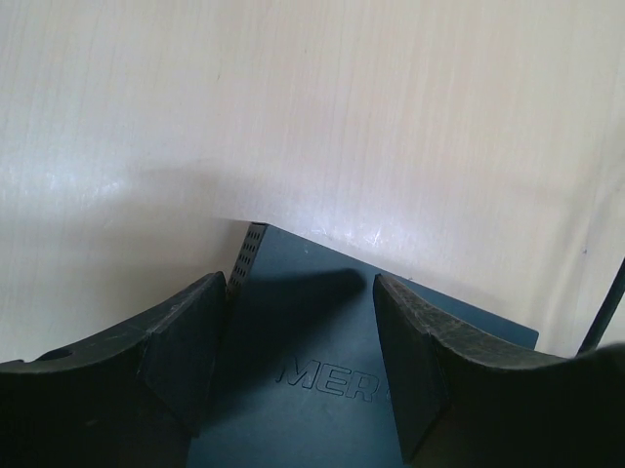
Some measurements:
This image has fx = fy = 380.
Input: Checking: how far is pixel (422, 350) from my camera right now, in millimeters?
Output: 88
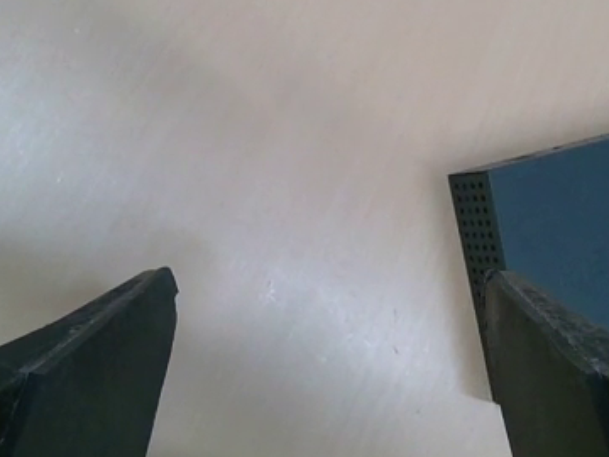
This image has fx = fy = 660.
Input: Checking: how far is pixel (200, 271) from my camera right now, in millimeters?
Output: 229
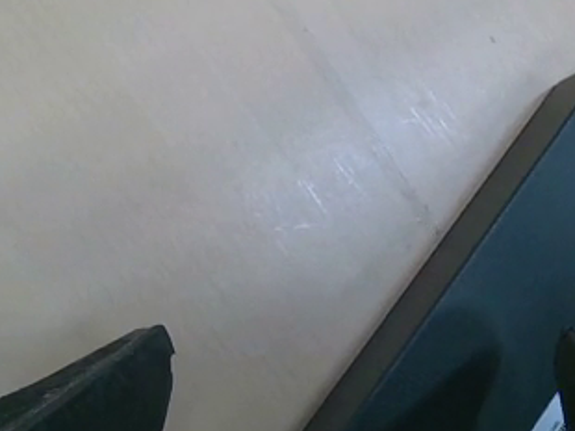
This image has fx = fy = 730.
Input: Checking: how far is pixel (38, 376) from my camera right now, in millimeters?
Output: 162
